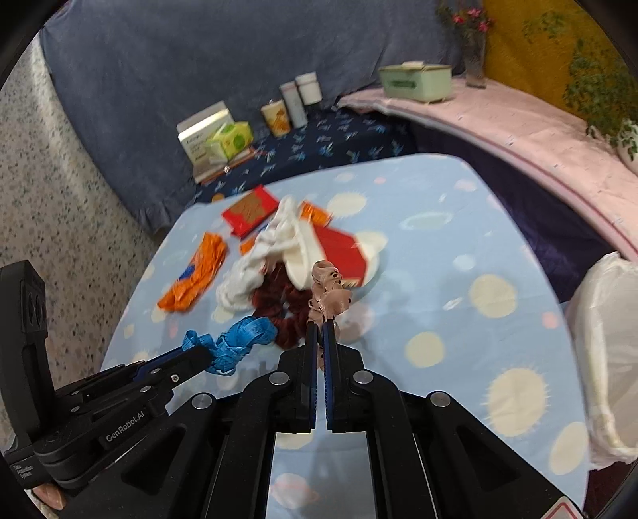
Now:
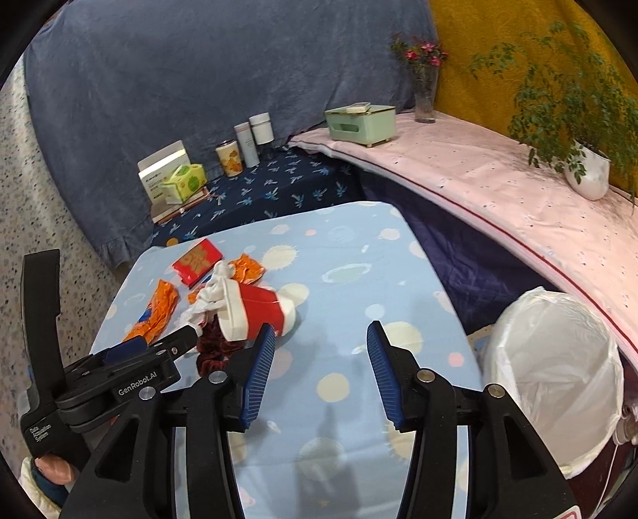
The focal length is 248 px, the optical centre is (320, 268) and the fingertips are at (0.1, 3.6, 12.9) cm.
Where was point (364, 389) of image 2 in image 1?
[461, 351]
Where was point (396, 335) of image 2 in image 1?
[489, 289]
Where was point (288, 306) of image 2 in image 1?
[369, 251]
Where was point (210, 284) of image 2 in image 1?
[273, 224]
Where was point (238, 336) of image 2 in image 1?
[313, 282]
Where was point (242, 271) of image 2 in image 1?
[307, 216]
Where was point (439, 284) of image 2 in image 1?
[522, 239]
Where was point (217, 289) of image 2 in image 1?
[285, 226]
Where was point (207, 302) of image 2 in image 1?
[270, 244]
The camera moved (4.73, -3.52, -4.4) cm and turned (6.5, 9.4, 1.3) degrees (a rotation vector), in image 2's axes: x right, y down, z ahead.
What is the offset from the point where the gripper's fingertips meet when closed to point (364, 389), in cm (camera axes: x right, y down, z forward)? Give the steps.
Same point in image 1: (461, 351)
Lens distortion: too large to triangulate
Estimated depth: about 23.3 cm
Right of the camera: about 4.5 cm
Down from the camera: about 12.5 cm
From the fingertips = (right, down, depth) - fingertips = (4.5, 12.5, 23.3) - (0.1, 3.6, 12.9) = (4.4, 8.9, 10.4) cm
Between the fingers? no
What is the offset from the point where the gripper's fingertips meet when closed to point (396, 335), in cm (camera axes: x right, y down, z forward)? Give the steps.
Same point in image 1: (489, 289)
Lens distortion: too large to triangulate
Estimated depth: about 27.2 cm
Right of the camera: about 8.8 cm
Down from the camera: about 7.7 cm
From the fingertips = (right, down, depth) - fingertips = (8.8, 7.7, 27.2) - (0.1, 3.6, 12.9) = (8.7, 4.1, 14.3) cm
Between the fingers? no
